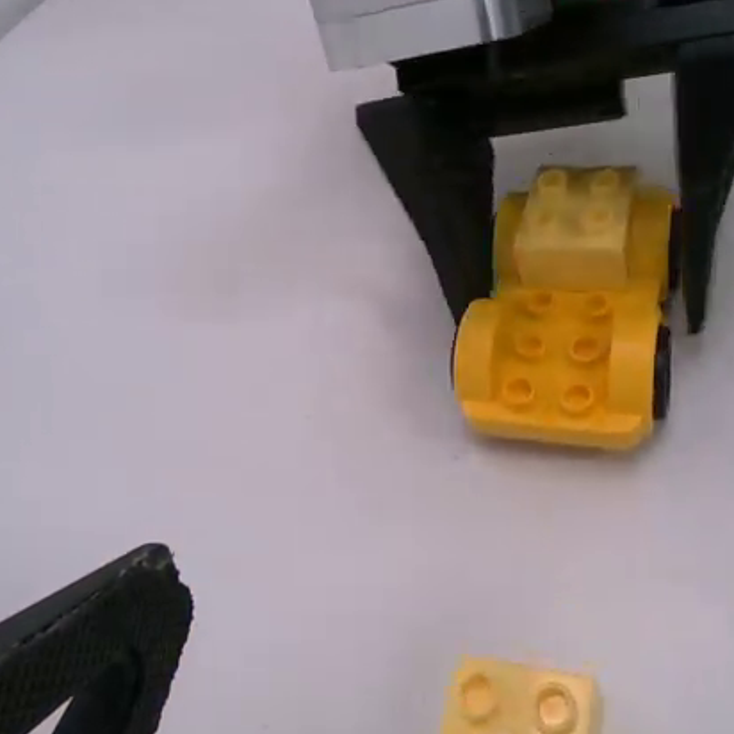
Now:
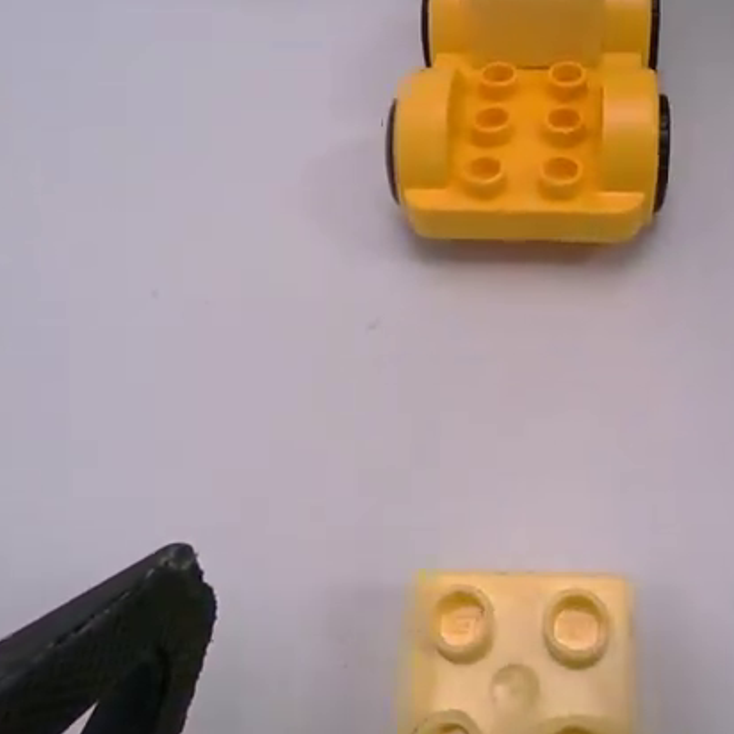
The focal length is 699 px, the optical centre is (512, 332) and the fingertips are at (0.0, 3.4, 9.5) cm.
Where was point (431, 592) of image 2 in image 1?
[460, 673]
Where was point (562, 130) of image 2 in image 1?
[582, 359]
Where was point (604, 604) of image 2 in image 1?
[571, 694]
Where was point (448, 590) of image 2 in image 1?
[470, 673]
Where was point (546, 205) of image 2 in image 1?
[565, 423]
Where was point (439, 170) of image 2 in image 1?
[484, 388]
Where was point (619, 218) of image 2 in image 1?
[621, 435]
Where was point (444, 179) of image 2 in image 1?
[488, 396]
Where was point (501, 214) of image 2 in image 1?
[532, 427]
